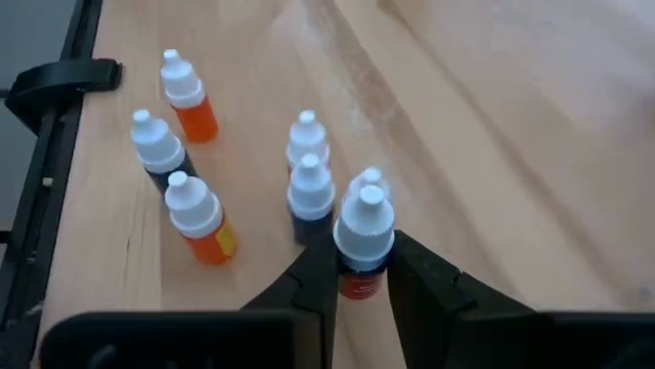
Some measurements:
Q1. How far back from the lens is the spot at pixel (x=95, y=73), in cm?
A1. ~20.5 centimetres.

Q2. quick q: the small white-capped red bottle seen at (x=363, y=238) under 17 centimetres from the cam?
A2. Yes.

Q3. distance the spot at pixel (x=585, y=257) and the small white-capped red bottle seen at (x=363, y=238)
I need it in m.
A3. ~0.122 metres.

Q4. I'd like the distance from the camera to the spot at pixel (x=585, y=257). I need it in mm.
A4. ~147 millimetres.

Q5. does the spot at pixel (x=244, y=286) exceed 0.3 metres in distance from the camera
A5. No.

